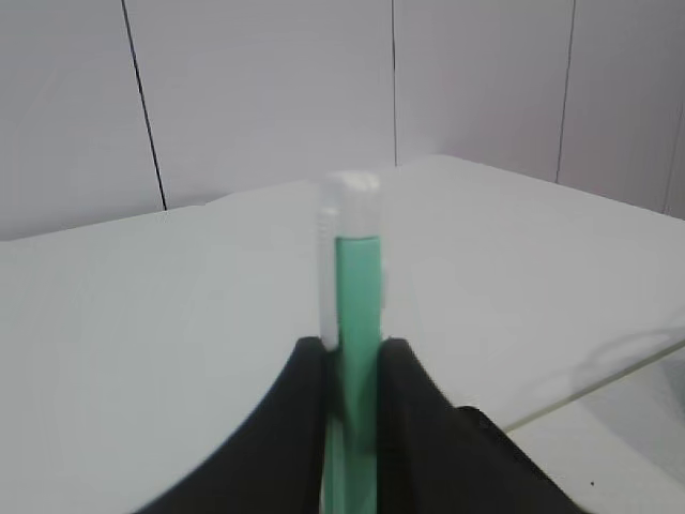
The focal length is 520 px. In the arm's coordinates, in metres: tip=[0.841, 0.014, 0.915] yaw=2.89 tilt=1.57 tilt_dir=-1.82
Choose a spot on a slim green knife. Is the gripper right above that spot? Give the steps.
Slim green knife: at (356, 268)
Going straight down, the gripper lands at: (353, 378)
Gap right in the picture ≈ 0.001 m
Gap up in the picture ≈ 0.001 m
Picture right, in the arm's axes = (cos(yaw), sin(yaw)) = (cos(2.89), sin(2.89)) = (-0.969, 0.249)
Picture up, in the arm's axes = (-sin(yaw), cos(yaw)) = (-0.249, -0.969)
Move = gap right * picture right + gap up * picture up = 0.001 * (-0.969, 0.249) + 0.001 * (-0.249, -0.969) = (-0.001, -0.001) m
New position = tip + move = (0.841, 0.014) + (-0.001, -0.001) = (0.840, 0.013) m
Distance to move = sqrt((-0.001)^2 + (-0.001)^2) = 0.001 m
Lined up (within 0.02 m)? 0.001 < 0.02, so yes
